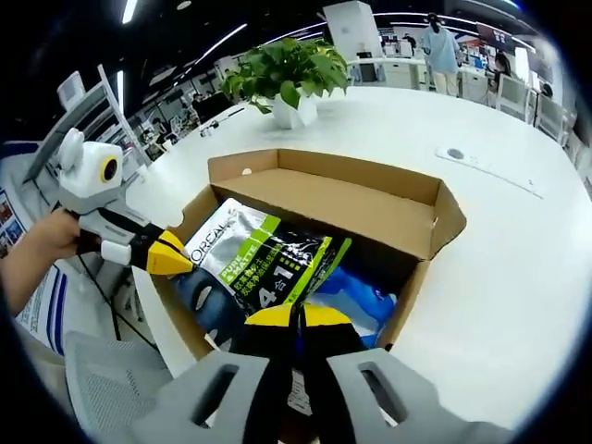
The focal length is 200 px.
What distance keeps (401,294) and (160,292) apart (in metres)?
0.232

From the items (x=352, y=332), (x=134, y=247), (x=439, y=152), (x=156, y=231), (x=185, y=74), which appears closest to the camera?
(x=352, y=332)

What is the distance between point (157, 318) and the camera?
237 mm

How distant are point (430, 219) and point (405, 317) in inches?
5.04

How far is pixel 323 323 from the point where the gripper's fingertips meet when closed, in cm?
4.6

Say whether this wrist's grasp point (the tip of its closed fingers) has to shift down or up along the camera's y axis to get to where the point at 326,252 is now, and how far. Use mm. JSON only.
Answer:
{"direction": "up", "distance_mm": 31}

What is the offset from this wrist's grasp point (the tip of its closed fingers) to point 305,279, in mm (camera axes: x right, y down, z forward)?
(-5, -12, 6)

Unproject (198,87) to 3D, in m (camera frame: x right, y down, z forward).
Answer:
(-3.291, -4.384, 4.795)

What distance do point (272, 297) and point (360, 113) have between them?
0.598 m

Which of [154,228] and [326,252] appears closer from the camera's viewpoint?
[326,252]

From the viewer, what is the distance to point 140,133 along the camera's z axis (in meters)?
4.209

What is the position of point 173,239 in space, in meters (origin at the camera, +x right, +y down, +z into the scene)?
(-0.130, 0.021, 0.175)

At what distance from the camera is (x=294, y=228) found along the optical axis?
6.48 inches

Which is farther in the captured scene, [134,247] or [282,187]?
[282,187]

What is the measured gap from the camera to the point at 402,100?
21.52 inches

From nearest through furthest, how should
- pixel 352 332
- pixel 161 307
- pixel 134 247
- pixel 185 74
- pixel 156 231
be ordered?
1. pixel 352 332
2. pixel 134 247
3. pixel 156 231
4. pixel 161 307
5. pixel 185 74

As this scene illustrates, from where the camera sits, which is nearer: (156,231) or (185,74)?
(156,231)

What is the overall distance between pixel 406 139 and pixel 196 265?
457 millimetres

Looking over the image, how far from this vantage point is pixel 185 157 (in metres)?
0.785

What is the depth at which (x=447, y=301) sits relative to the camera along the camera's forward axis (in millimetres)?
150

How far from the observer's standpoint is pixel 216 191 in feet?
0.897

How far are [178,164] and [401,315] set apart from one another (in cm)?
95.5

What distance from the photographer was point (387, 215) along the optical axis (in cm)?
17.8

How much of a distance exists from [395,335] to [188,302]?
0.171 meters

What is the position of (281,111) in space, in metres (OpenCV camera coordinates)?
(-0.047, -0.325, 0.527)

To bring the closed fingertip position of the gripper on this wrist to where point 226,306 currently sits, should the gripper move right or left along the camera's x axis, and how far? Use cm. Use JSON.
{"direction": "left", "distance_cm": 7.0}

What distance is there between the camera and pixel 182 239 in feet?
0.840
